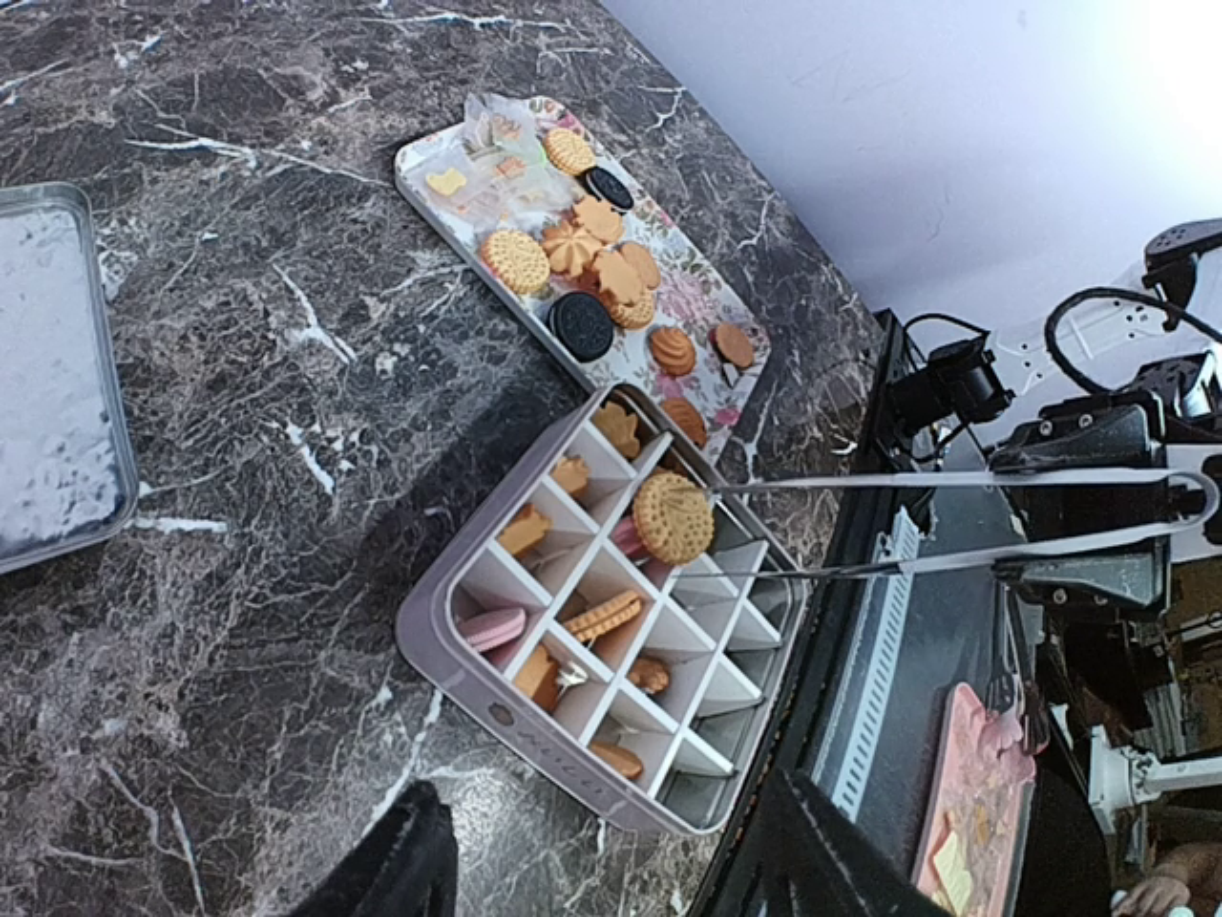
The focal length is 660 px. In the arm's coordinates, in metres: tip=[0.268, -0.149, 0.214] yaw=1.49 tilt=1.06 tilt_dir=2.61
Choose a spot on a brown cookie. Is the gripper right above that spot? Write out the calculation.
Brown cookie: at (673, 348)
Where the gripper would land: (313, 778)
Offset right in the picture ≈ 0.207 m
Offset up in the picture ≈ 0.297 m
Picture right, in the arm's axes = (cos(yaw), sin(yaw)) = (cos(1.49), sin(1.49)) = (0.081, 0.997)
Picture up, in the arm's axes = (-sin(yaw), cos(yaw)) = (-0.997, 0.081)
Move = offset right × picture right + offset up × picture up = 0.207 × (0.081, 0.997) + 0.297 × (-0.997, 0.081) = (-0.279, 0.230) m
Target = tip + move = (0.268, -0.149) + (-0.279, 0.230) = (-0.011, 0.081) m
Length of the move = √((-0.279)² + 0.230²) = 0.362 m
Lined up (within 0.02 m)? 0.362 ≥ 0.02, so no
